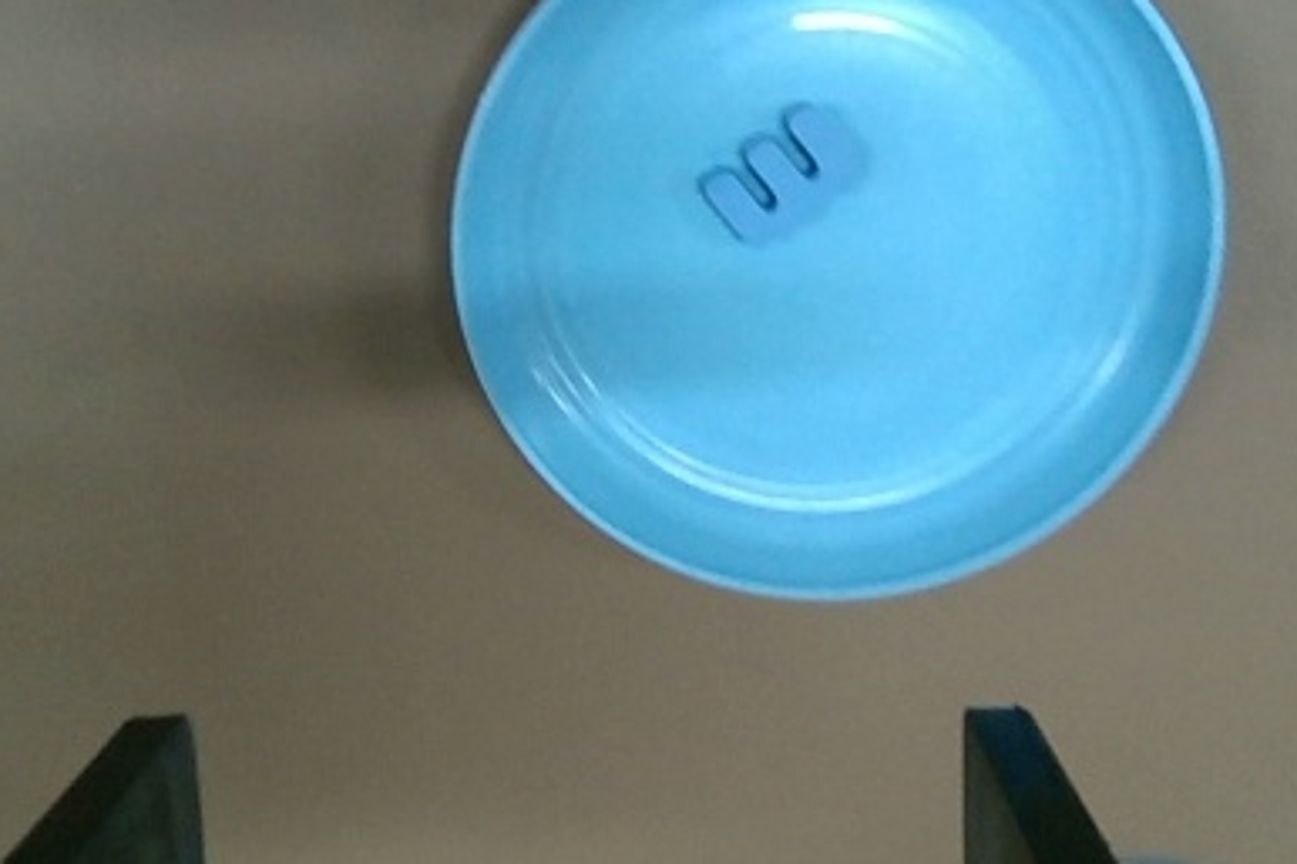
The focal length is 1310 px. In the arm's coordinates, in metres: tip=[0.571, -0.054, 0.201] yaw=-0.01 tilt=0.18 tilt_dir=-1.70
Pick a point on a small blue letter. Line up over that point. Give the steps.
Small blue letter: pixel (774, 173)
Going straight down, the gripper lands at: (635, 262)
Offset right in the image ~ 0.037 m
Offset up in the image ~ 0.025 m
Image right, in the arm's axes = (cos(yaw), sin(yaw)) = (cos(-0.01), sin(-0.01)) = (1.000, -0.010)
Image up, in the arm's axes = (-sin(yaw), cos(yaw)) = (0.010, 1.000)
Move = offset right * image right + offset up * image up = 0.037 * (1.000, -0.010) + 0.025 * (0.010, 1.000) = (0.037, 0.025) m
New position = tip + move = (0.571, -0.054) + (0.037, 0.025) = (0.608, -0.029) m
Length of the move = sqrt(0.037**2 + 0.025**2) = 0.045 m
Lined up already (within 0.02 m)? 0.045 >= 0.02, so no
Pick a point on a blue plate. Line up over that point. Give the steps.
Blue plate: pixel (935, 448)
Going straight down, the gripper lands at: (635, 262)
Offset right in the image ~ 0.083 m
Offset up in the image ~ -0.055 m
Image right, in the arm's axes = (cos(yaw), sin(yaw)) = (cos(-0.01), sin(-0.01)) = (1.000, -0.010)
Image up, in the arm's axes = (-sin(yaw), cos(yaw)) = (0.010, 1.000)
Move = offset right * image right + offset up * image up = 0.083 * (1.000, -0.010) + (-0.055) * (0.010, 1.000) = (0.082, -0.056) m
New position = tip + move = (0.571, -0.054) + (0.082, -0.056) = (0.653, -0.110) m
Length of the move = sqrt(0.082**2 + (-0.056)**2) = 0.099 m
Lined up already (within 0.02 m)? 0.099 >= 0.02, so no
